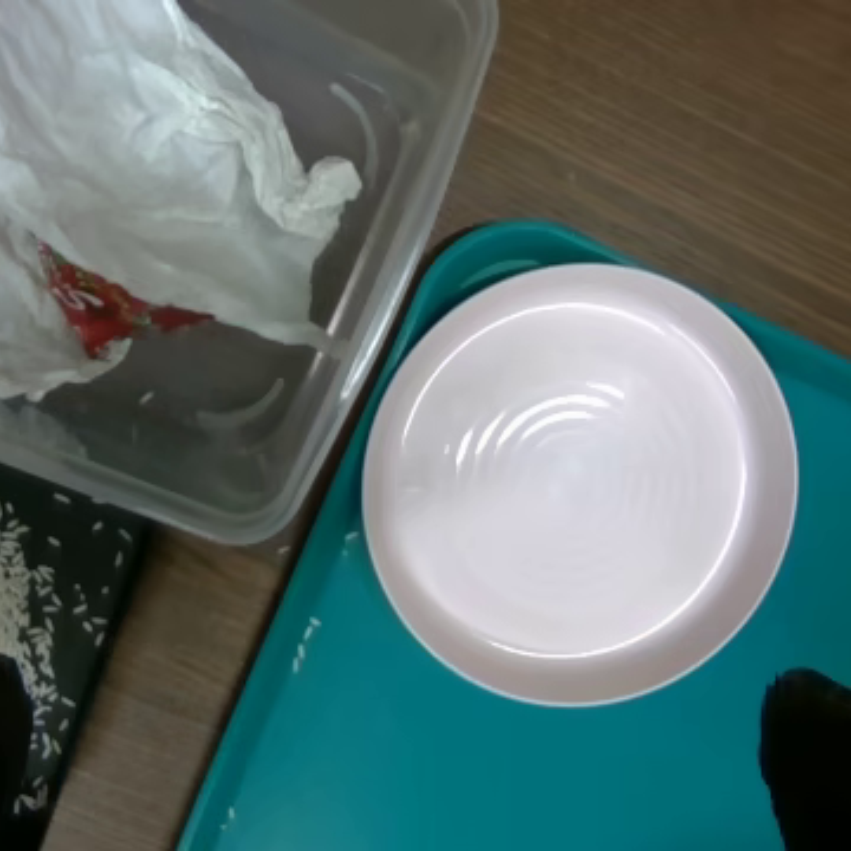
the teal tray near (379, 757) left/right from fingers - Left by 1.0 centimeters
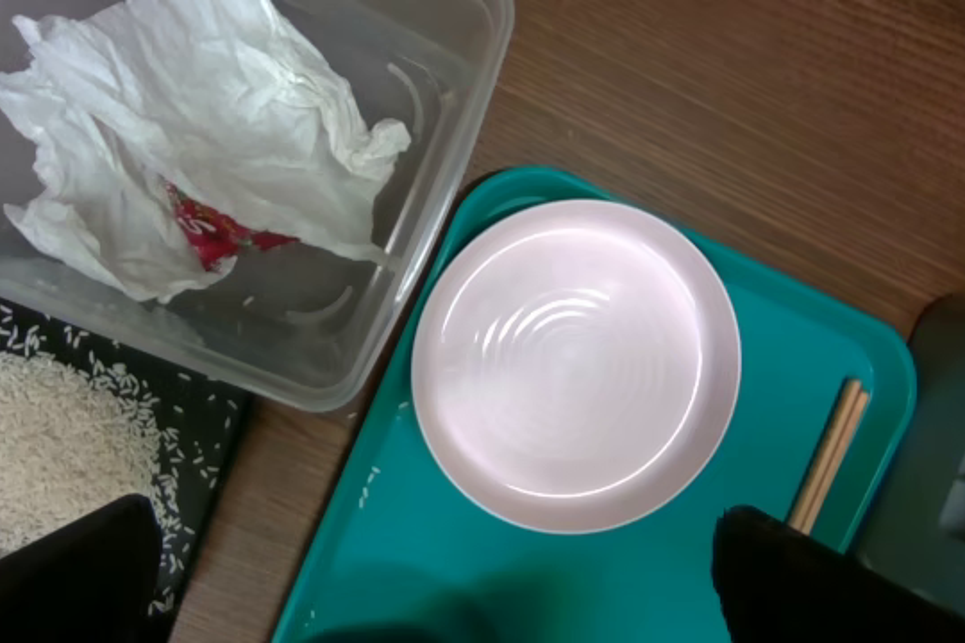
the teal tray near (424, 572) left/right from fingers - Left by 1.0 centimeters
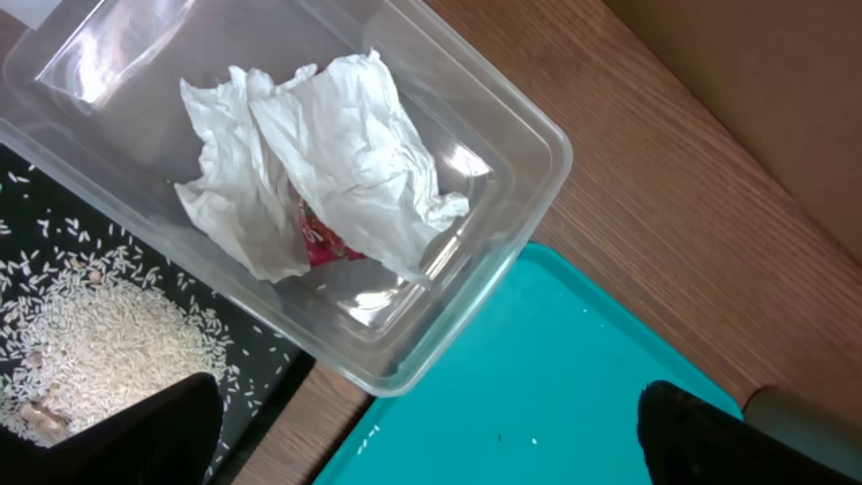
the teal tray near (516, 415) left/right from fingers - Right by 6.8 centimeters
